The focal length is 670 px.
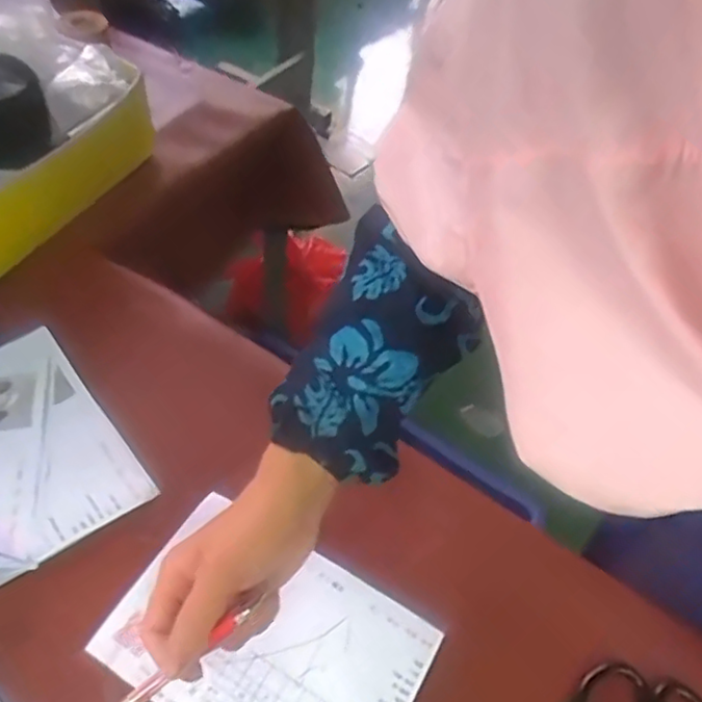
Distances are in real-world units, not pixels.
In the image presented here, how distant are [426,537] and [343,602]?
0.296ft

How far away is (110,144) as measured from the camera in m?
0.767

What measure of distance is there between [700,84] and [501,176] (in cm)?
10.3

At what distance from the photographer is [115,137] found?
773 mm

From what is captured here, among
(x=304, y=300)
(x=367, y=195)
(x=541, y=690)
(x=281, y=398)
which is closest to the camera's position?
(x=281, y=398)

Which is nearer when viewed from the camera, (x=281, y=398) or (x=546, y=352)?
(x=546, y=352)

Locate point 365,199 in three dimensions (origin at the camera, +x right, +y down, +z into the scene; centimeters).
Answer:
(4.5, -48.7, 218.4)

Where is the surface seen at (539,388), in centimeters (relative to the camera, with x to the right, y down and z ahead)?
(8.7, 1.7, 31.8)

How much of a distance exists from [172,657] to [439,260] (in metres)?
0.269

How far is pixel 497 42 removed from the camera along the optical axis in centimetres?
27.1

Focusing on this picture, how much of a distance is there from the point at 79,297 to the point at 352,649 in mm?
421

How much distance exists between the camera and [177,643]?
0.381 metres

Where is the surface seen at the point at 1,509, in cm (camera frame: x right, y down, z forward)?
(-27.4, 12.4, 51.3)

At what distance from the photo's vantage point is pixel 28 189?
679 mm

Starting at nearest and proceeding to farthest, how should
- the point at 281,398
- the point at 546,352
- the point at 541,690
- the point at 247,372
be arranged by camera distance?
the point at 546,352 → the point at 281,398 → the point at 541,690 → the point at 247,372

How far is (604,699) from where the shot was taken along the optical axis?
1.541 ft

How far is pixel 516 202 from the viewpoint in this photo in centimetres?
30.2

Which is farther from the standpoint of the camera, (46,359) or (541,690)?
(46,359)

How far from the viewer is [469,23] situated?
0.967 ft

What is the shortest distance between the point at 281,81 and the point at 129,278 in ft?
5.363

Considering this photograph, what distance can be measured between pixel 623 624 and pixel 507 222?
0.373 metres

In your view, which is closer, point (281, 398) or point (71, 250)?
point (281, 398)

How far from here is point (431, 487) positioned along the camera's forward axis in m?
0.551
